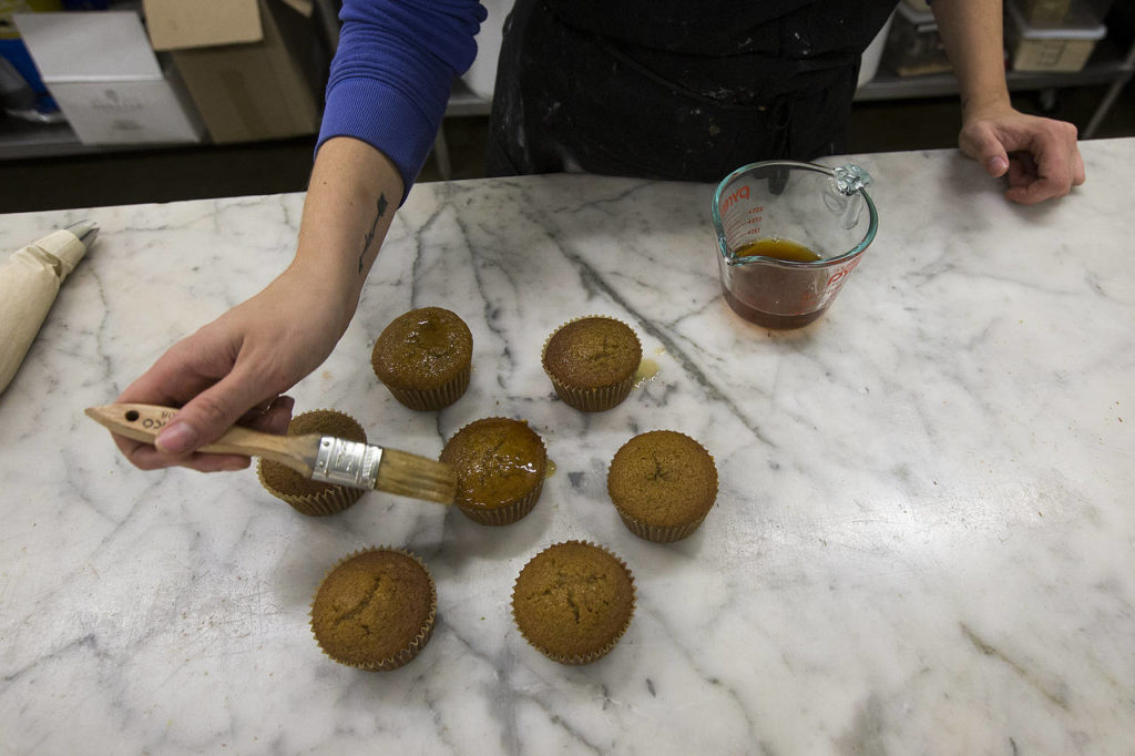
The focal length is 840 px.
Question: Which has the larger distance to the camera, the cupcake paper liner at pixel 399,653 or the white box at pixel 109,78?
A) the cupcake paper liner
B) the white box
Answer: B)

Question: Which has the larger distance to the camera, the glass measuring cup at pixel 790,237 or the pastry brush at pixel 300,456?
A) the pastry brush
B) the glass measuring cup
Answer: B)

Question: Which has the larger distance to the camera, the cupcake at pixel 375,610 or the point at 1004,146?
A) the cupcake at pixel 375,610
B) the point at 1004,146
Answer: B)

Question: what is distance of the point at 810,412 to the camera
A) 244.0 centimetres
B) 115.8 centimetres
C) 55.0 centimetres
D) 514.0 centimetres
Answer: C)

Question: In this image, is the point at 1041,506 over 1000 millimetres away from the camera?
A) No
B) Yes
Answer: A)

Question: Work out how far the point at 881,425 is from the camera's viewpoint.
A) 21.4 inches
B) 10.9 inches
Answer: A)

